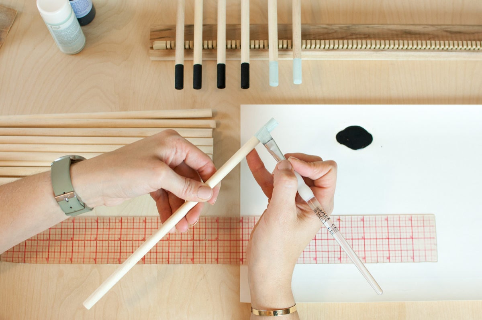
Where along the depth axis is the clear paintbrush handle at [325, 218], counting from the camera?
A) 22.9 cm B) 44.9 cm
B

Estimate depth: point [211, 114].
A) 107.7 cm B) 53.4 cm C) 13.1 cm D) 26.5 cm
B

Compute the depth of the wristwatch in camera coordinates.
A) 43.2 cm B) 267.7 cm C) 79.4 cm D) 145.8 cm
A

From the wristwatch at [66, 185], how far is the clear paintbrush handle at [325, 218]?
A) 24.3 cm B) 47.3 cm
A

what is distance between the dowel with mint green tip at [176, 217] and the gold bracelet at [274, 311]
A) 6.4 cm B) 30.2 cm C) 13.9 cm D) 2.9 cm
C

